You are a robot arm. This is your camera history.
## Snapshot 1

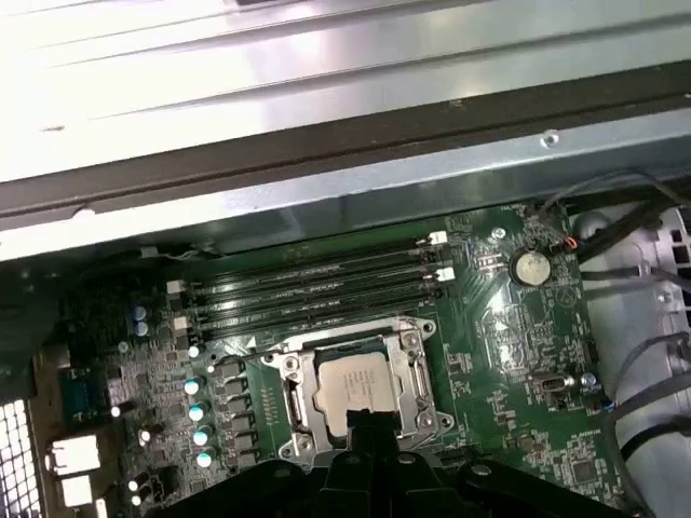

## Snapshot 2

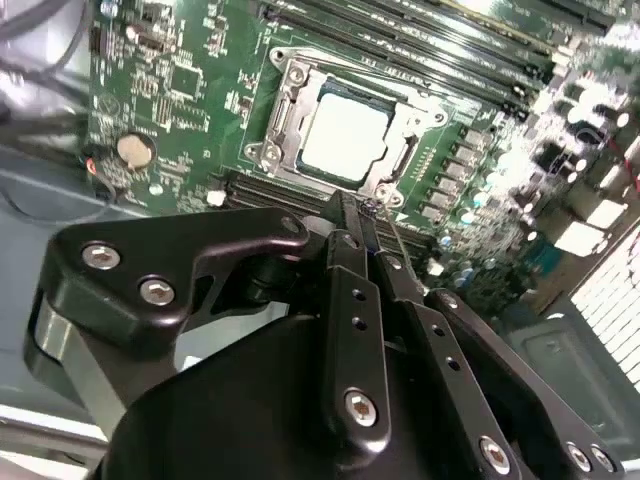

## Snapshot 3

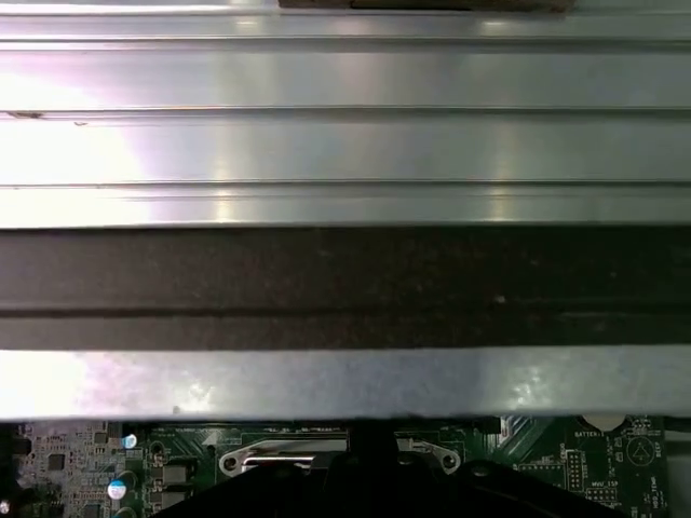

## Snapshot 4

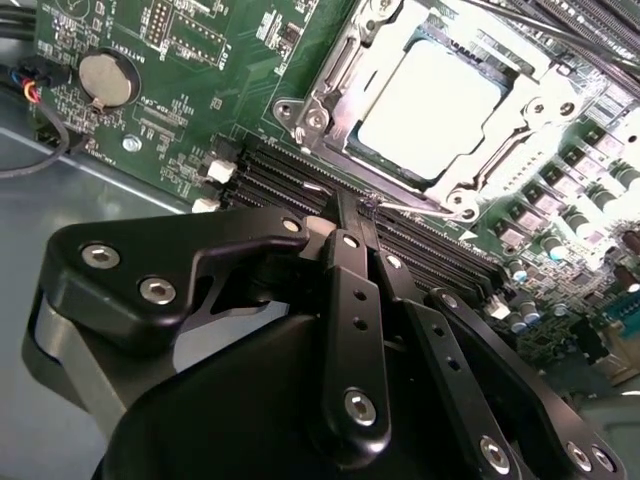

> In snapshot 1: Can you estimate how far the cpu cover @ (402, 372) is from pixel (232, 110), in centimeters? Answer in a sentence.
The distance is about 19.9 cm.
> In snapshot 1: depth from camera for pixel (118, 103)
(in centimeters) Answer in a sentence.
Pixel (118, 103) sits about 28.0 cm away.
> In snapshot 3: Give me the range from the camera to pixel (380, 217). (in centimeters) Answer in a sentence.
Its depth is about 23.0 cm.
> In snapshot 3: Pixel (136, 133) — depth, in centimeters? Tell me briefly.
22.5 cm.
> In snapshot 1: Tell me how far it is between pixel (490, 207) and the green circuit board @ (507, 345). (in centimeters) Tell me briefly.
About 8.2 cm, straight-line.
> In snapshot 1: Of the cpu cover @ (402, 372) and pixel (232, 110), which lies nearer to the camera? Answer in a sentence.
The cpu cover @ (402, 372) is closest.
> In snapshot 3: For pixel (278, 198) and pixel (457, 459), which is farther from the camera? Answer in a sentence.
Pixel (278, 198) is more distant.
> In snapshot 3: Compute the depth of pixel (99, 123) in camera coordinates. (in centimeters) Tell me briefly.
Around 22.5 cm.
